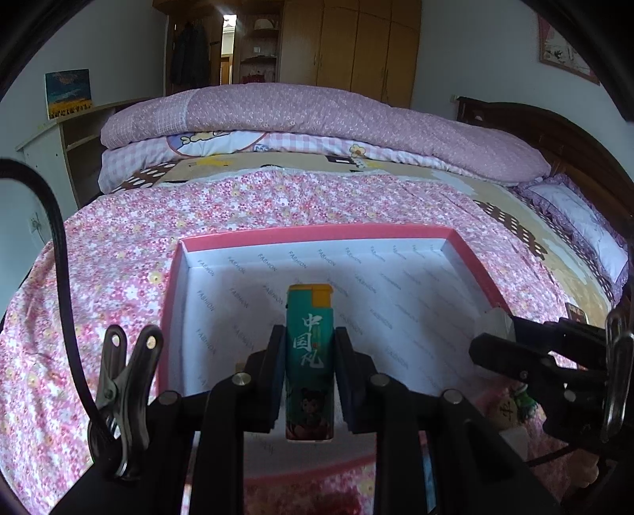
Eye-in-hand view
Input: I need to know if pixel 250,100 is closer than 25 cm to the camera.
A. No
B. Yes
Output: A
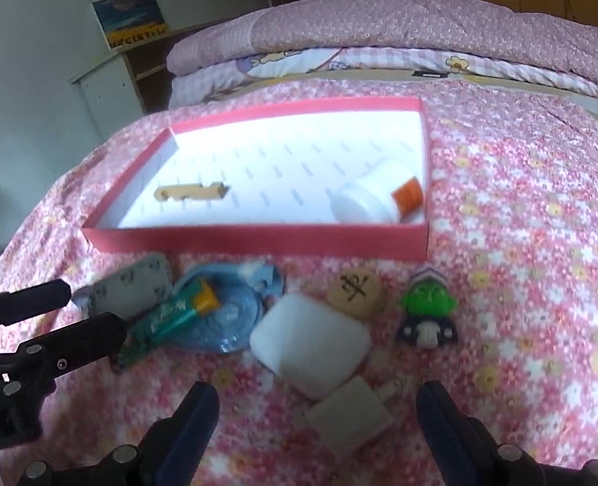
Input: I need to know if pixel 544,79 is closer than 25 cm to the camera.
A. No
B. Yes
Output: A
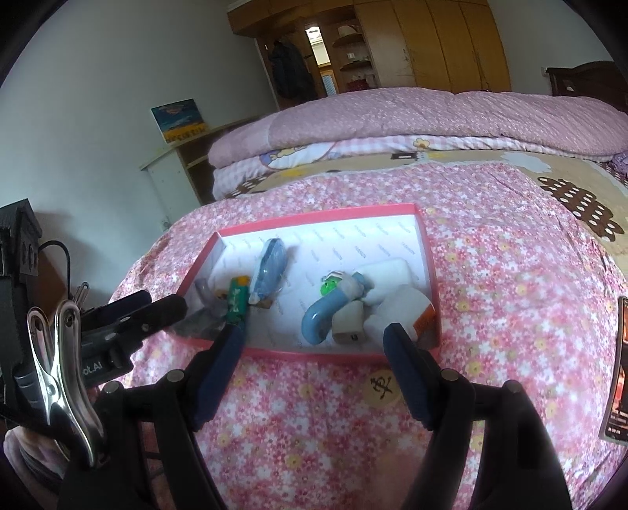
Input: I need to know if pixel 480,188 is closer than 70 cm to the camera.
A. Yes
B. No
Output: A
